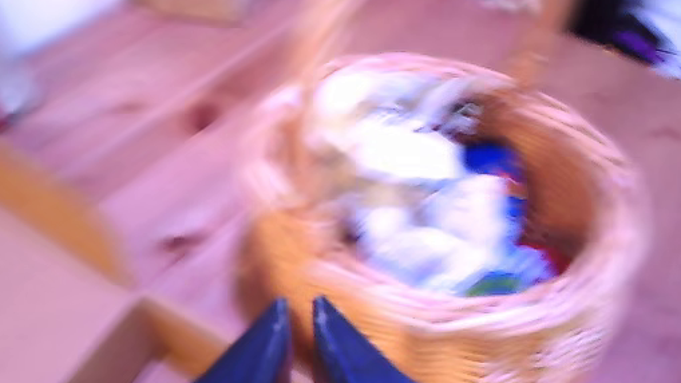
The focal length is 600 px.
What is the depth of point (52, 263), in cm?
35.6
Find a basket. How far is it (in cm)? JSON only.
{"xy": [498, 358], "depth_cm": 29.5}
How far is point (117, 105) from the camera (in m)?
0.584
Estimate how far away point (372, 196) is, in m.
0.340
